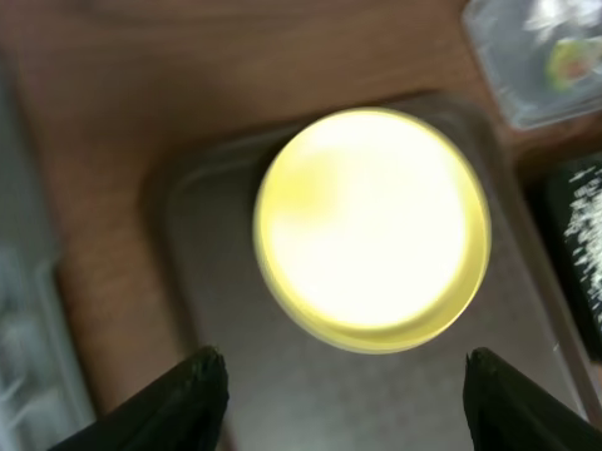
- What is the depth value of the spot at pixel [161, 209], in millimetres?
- Around 308 millimeters.
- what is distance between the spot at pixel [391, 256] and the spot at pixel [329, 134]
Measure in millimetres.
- roughly 110 millimeters
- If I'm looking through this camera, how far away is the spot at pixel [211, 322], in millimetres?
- About 298 millimeters.
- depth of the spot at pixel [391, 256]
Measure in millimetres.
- The depth is 327 millimeters.
